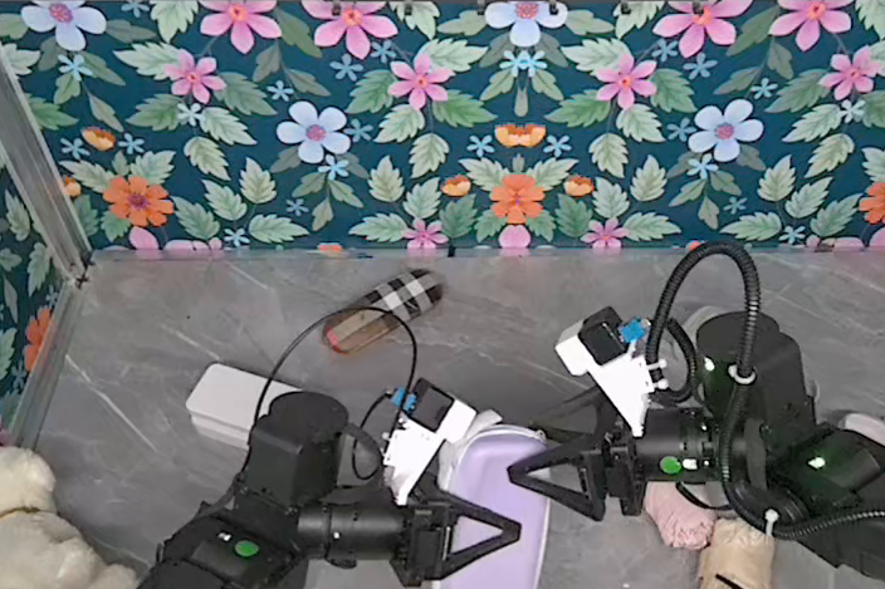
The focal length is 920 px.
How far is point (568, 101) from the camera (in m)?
1.089
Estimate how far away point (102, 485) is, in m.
1.014
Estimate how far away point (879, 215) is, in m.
1.222
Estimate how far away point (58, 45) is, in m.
1.028
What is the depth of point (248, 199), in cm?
119.7
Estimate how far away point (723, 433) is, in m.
0.670
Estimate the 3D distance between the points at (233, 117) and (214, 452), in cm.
40.1
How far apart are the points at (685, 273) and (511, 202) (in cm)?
57.8
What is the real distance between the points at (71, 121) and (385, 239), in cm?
41.1
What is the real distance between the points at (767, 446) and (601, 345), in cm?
13.4
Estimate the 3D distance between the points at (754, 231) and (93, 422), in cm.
87.9
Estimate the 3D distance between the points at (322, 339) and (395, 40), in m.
0.362
